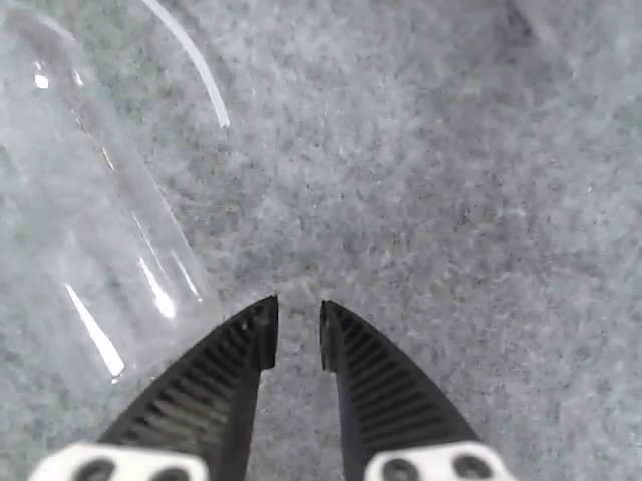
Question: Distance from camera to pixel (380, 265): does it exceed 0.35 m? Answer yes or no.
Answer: no

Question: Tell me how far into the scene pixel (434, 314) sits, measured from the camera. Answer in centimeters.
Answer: 15.4 cm

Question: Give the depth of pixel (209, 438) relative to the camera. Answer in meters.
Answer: 0.081 m

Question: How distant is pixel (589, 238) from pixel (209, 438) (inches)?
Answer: 5.5 in

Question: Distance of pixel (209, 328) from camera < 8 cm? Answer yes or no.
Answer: no

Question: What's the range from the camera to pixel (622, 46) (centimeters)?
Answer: 15.2 cm

